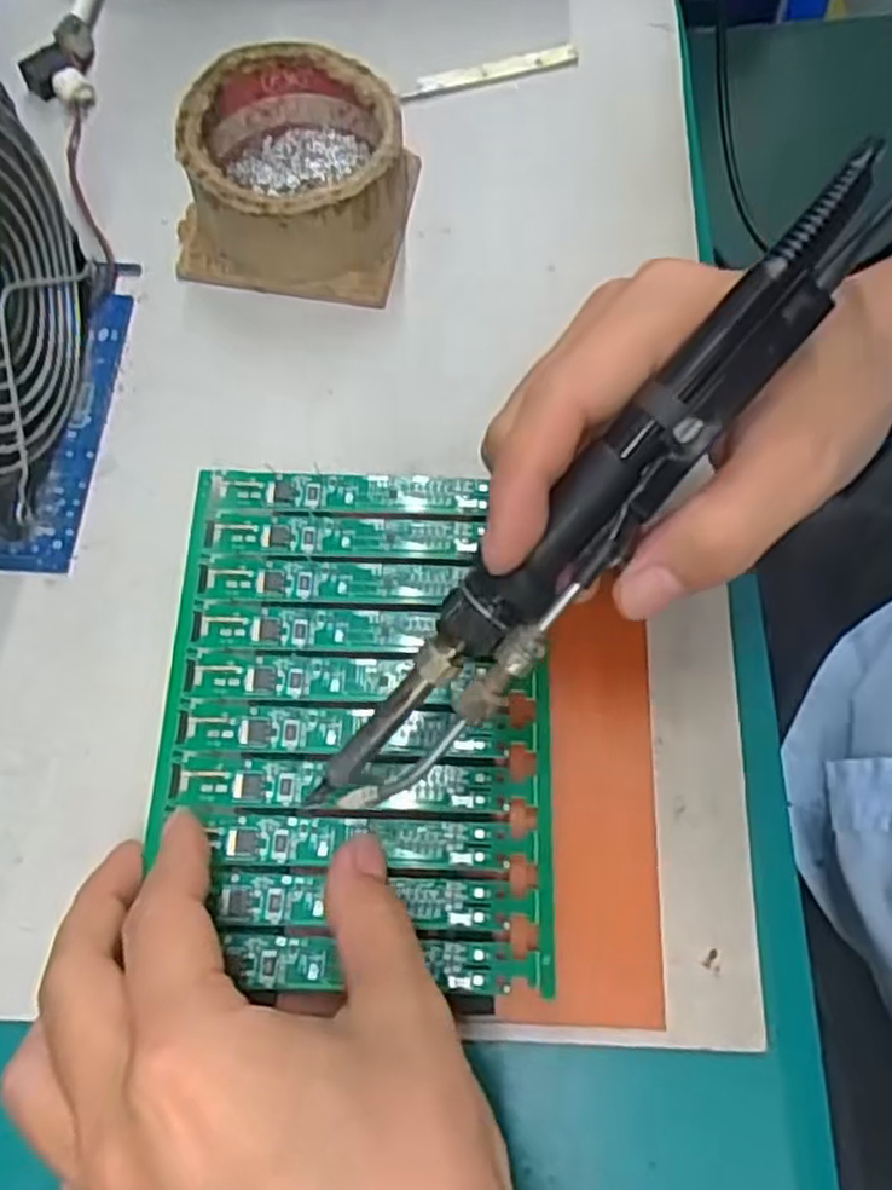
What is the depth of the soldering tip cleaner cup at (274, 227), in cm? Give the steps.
Endpoints: (296, 42), (296, 297)
Actual size ≈ 10.1 cm
Apparent size = 297 − 42 = 255 px
Focal length ≈ 890 px
Distance from the camera = focal length × actual size / apparent size = 890 × 10.1 / 255 = 35.3 cm
